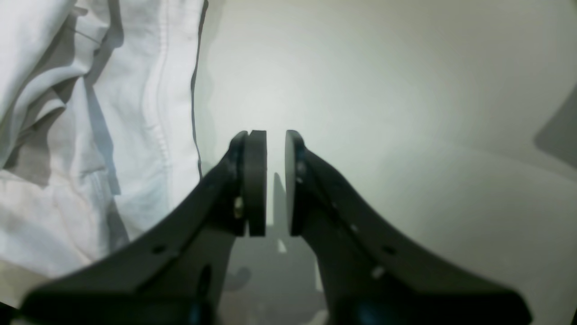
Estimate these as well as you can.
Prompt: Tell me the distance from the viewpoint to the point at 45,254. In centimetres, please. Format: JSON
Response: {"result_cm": 14.9}

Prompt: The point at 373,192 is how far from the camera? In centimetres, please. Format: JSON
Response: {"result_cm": 18.2}

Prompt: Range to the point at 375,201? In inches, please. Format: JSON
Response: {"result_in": 7.2}

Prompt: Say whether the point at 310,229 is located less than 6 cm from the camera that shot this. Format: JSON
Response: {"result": false}

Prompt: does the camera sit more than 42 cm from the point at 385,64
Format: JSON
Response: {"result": false}

